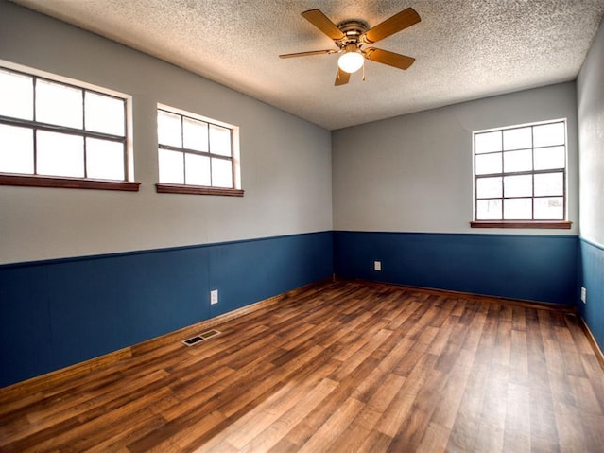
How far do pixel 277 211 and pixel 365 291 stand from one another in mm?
1814

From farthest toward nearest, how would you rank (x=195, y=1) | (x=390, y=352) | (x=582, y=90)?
(x=582, y=90)
(x=390, y=352)
(x=195, y=1)

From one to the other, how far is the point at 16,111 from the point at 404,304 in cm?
419

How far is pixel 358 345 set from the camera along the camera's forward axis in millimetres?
2659

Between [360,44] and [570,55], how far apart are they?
6.86 feet

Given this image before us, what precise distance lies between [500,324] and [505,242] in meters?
1.21

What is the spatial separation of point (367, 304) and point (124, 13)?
3746mm

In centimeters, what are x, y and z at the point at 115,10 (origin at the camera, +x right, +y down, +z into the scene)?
(-133, -154, 209)

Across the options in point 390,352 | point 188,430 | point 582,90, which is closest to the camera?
point 188,430

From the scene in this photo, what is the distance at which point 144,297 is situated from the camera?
2.64 m

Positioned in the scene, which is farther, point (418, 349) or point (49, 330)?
point (418, 349)

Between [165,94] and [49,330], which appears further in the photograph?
[165,94]

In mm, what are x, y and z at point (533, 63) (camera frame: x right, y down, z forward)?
(2310, -1621, 2935)

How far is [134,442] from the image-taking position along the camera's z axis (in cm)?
156

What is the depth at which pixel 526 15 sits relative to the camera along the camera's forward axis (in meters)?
2.20

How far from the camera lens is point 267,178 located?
3955mm

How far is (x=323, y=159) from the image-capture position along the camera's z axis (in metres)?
5.11

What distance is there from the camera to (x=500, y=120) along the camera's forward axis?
376 cm

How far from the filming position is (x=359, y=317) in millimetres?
3384

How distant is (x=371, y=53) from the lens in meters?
2.36

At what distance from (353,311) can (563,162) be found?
3064 millimetres

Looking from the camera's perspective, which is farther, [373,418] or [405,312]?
[405,312]

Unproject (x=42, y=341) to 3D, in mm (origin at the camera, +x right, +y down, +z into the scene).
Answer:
(-1845, 819, 2083)
